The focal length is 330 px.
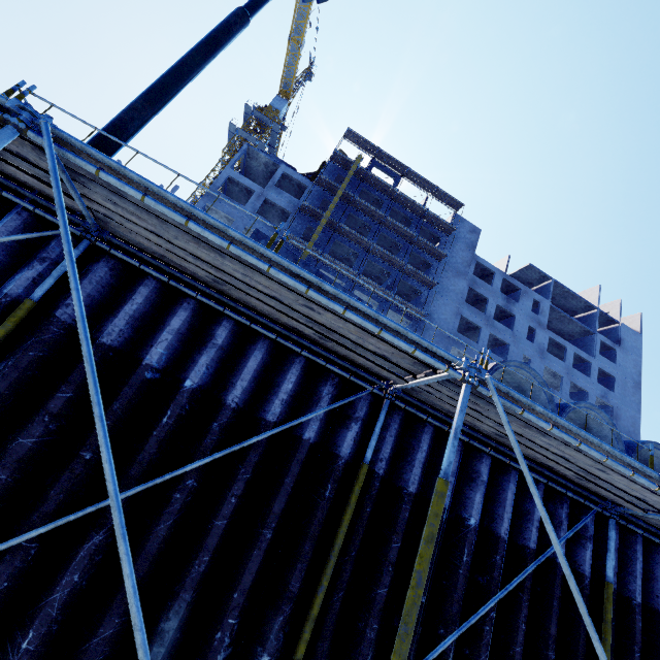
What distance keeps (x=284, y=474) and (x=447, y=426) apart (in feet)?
7.34

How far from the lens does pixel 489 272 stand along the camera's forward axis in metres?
41.0

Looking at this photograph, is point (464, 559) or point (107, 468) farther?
point (464, 559)

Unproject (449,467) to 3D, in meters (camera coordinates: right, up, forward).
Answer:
(0.95, -1.10, 2.63)

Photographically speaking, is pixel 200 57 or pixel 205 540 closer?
pixel 205 540

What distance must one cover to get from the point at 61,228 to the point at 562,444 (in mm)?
5100

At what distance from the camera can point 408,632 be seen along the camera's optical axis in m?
2.19

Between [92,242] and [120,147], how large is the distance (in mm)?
2471

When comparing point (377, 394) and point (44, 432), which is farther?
point (377, 394)

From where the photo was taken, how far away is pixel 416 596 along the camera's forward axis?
2.27 meters

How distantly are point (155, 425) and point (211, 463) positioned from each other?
73 cm

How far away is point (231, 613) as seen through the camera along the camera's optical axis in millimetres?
3248

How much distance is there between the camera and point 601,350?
1768 inches

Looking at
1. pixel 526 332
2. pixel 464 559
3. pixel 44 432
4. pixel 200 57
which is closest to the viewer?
pixel 44 432

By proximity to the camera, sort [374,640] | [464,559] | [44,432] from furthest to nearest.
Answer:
1. [464,559]
2. [374,640]
3. [44,432]

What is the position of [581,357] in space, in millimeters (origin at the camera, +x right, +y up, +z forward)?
(31032, -3377, 40781)

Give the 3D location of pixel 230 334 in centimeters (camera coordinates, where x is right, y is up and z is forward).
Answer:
(-122, -6, 405)

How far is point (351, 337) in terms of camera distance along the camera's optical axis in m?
3.60

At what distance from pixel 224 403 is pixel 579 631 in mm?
5543

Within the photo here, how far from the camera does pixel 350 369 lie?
4520mm

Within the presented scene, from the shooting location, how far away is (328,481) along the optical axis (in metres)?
3.90

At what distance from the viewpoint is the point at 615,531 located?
484cm

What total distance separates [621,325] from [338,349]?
5675 cm
